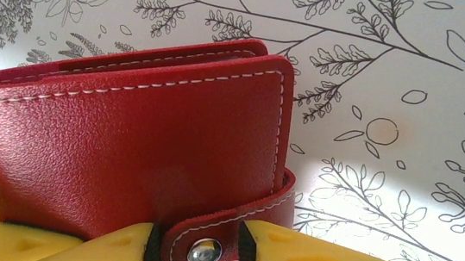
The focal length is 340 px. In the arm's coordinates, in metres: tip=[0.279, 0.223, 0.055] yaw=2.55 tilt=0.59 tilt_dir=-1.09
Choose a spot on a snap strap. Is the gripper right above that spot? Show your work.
Snap strap: at (215, 233)
Spot straight below the gripper: (200, 236)
Error right in the picture ≈ 0.005 m
Error up in the picture ≈ 0.002 m
Picture right, in the arm's axes = (cos(yaw), sin(yaw)) = (cos(2.55), sin(2.55)) = (-0.830, 0.558)
Picture up, in the arm's axes = (-sin(yaw), cos(yaw)) = (-0.558, -0.830)
Move = error right × picture right + error up × picture up = 0.005 × (-0.830, 0.558) + 0.002 × (-0.558, -0.830) = (-0.005, 0.001) m
New position = tip + move = (0.279, 0.223) + (-0.005, 0.001) = (0.274, 0.224) m
Distance to move = √((-0.005)² + 0.001²) = 0.005 m
Lined up (within 0.02 m)? 0.005 < 0.02, so yes
